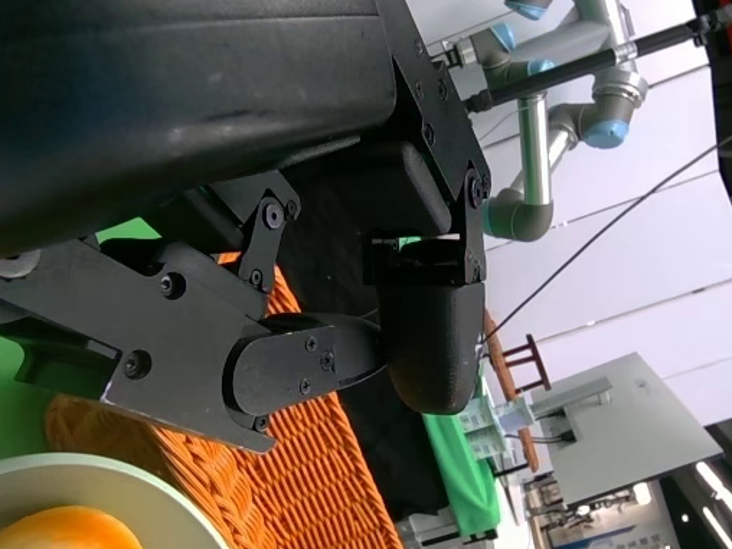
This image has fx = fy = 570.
- what depth is the basket at (326, 503) at
[cm]
- 44 centimetres
- what is distance of the surface at (296, 391) to the camera
[cm]
- 13 centimetres
- Which one is farther, camera-wise: the surface at (520, 332) or the surface at (535, 120)?
- The surface at (520, 332)
- Estimate depth: the surface at (513, 3). [cm]
- 155 centimetres
